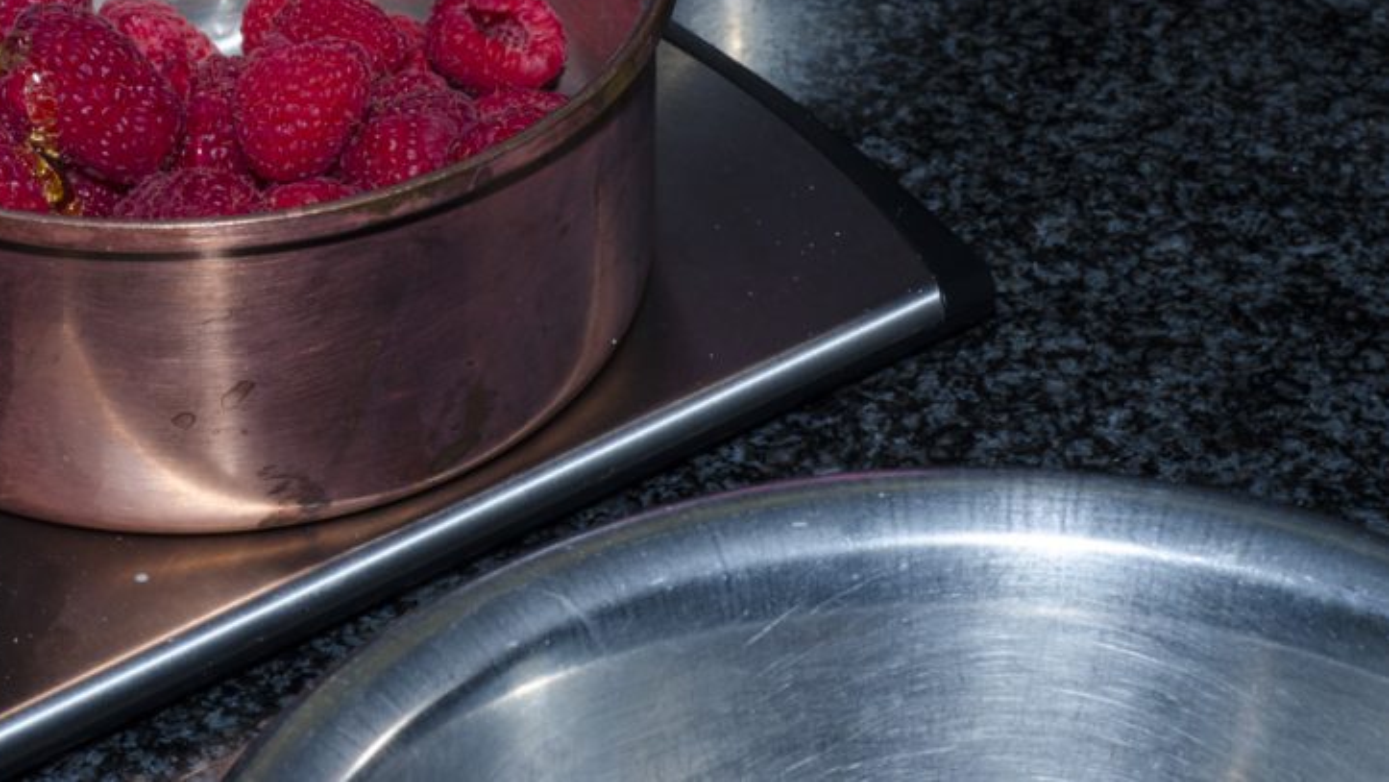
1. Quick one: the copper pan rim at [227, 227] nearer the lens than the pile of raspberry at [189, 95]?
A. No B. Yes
B
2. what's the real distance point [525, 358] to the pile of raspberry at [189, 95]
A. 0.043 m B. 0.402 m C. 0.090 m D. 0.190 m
C
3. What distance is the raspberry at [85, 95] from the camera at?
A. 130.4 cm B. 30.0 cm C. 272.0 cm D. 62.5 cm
D
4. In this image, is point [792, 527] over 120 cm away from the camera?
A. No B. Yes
A
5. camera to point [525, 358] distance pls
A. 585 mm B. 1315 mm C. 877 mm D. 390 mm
A
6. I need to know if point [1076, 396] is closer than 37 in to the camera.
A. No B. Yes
B
